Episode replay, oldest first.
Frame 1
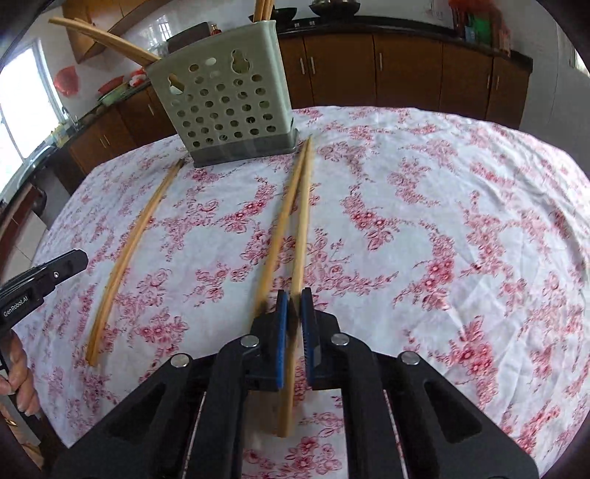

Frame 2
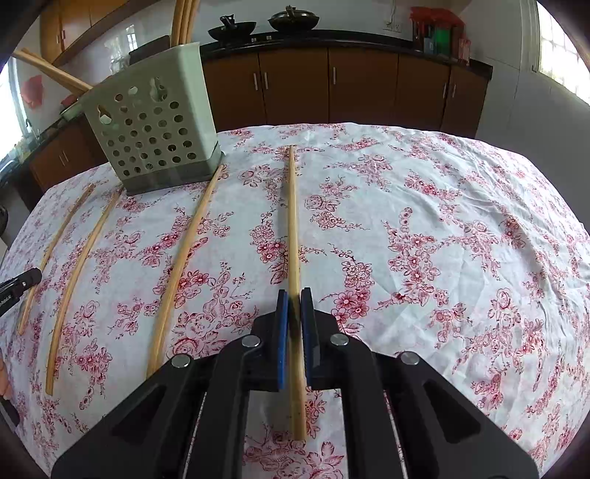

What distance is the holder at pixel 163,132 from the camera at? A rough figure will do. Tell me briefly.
I'd estimate 174 mm.
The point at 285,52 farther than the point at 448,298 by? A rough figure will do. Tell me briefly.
791 mm behind.
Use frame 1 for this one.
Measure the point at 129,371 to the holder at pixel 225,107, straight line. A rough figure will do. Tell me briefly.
Looks like 245 mm.
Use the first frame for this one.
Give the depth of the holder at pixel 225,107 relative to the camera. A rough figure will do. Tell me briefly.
Estimated at 190 mm.
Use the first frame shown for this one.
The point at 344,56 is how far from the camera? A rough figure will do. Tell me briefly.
About 922 mm from the camera.
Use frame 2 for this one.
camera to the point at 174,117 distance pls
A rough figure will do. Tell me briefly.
About 165 mm from the camera.
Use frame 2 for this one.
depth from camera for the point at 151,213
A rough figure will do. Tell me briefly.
The point at 151,213 sits about 196 mm away.
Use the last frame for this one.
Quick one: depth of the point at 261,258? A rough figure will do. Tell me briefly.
I'd say 154 mm.
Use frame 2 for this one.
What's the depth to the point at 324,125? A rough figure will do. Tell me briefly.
296 mm.
